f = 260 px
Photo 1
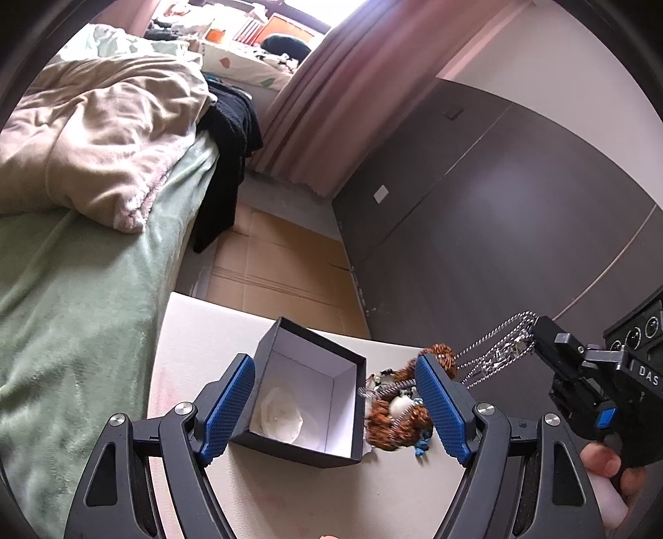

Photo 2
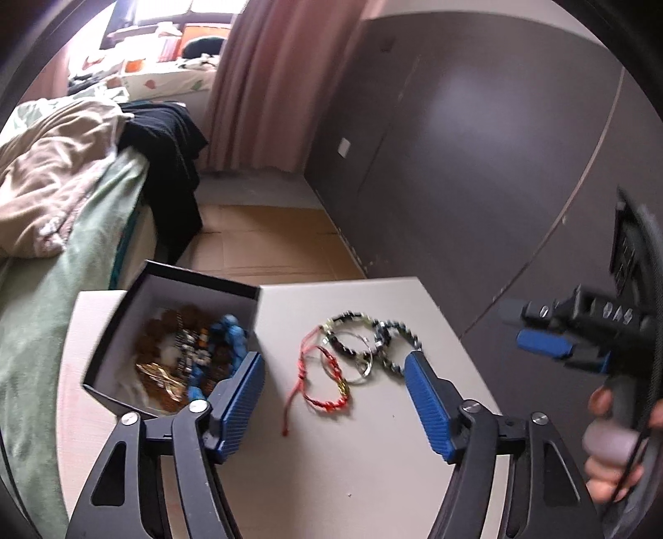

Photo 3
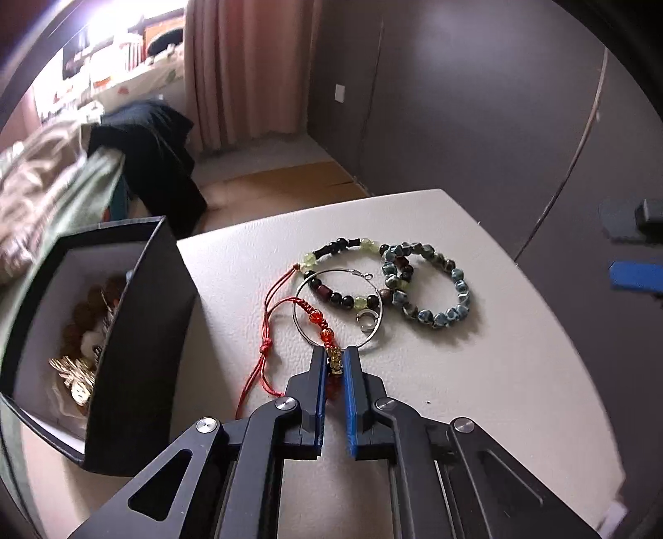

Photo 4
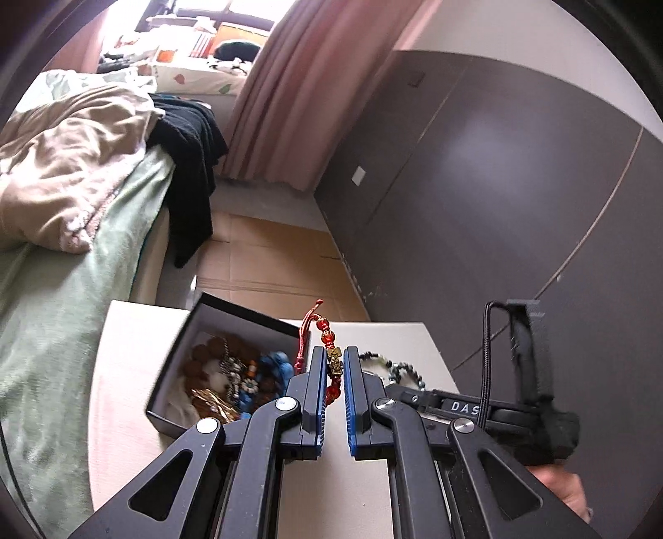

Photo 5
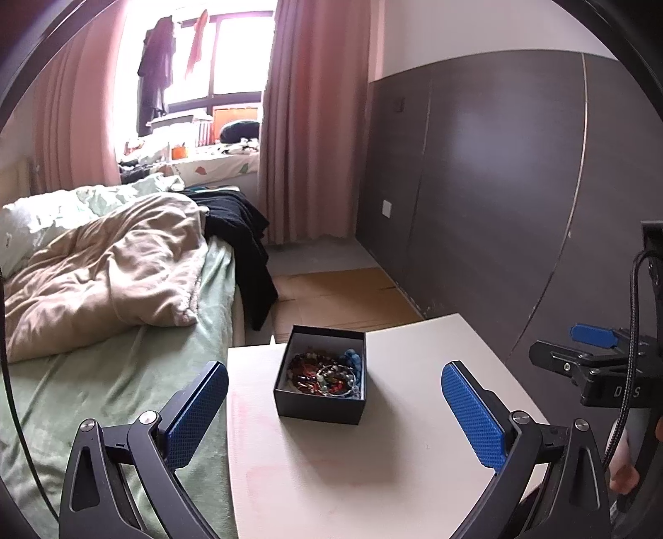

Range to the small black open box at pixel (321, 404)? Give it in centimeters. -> 26.9
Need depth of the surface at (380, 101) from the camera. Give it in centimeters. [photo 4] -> 112.5
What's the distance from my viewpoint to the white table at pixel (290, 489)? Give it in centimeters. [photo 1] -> 18.1
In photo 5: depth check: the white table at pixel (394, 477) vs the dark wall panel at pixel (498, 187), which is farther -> dark wall panel
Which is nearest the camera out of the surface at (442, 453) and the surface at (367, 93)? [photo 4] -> surface at (442, 453)
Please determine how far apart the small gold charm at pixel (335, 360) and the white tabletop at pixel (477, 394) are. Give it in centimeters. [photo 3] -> 8.5
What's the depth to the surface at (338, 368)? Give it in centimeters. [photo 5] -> 33.4
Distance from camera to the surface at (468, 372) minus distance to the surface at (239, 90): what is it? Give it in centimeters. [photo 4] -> -38.8
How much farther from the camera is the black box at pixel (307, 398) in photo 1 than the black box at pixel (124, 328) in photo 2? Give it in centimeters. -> 11.8
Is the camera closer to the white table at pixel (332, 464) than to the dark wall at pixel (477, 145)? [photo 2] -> Yep.
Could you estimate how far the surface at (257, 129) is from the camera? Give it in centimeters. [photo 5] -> 144.3
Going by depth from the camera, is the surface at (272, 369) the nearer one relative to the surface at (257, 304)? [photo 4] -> Yep.
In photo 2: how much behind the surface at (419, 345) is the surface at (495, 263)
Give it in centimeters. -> 29.4
